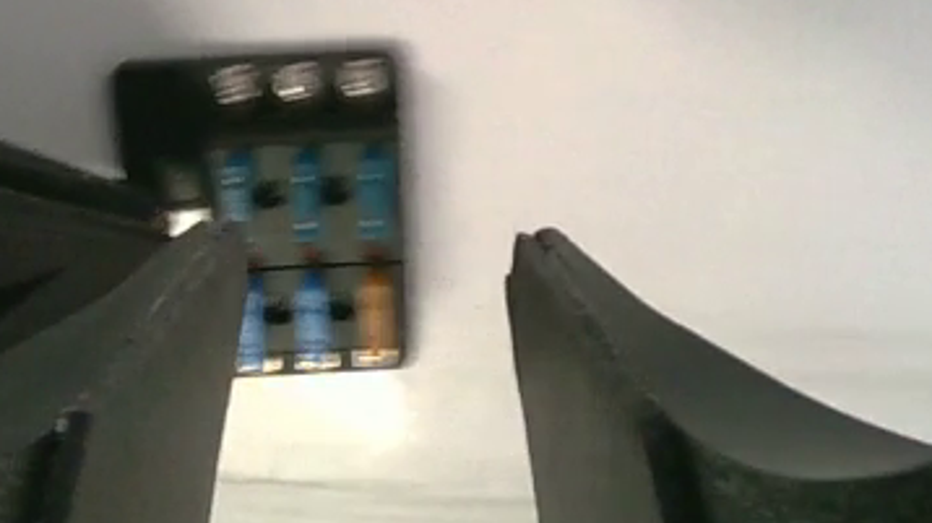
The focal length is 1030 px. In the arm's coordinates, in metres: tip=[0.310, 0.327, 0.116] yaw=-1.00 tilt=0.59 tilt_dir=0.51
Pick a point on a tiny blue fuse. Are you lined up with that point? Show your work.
Tiny blue fuse: at (303, 170)
Spot straight below the gripper: (357, 86)
Gap right in the image ≈ -0.012 m
Gap up in the image ≈ -0.017 m
Image right, in the arm's axes = (cos(yaw), sin(yaw)) = (cos(-1.00), sin(-1.00)) = (0.540, -0.841)
Image up, in the arm's axes = (-sin(yaw), cos(yaw)) = (0.841, 0.540)
Move = gap right × image right + gap up × image up = -0.012 × (0.540, -0.841) + (-0.017) × (0.841, 0.540) = (-0.021, 0.001) m
Target = tip + move = (0.310, 0.327) + (-0.021, 0.001) = (0.289, 0.328) m
Distance to move = √((-0.021)² + 0.001²) = 0.021 m
Lined up (within 0.02 m)? 0.021 ≥ 0.02, so no
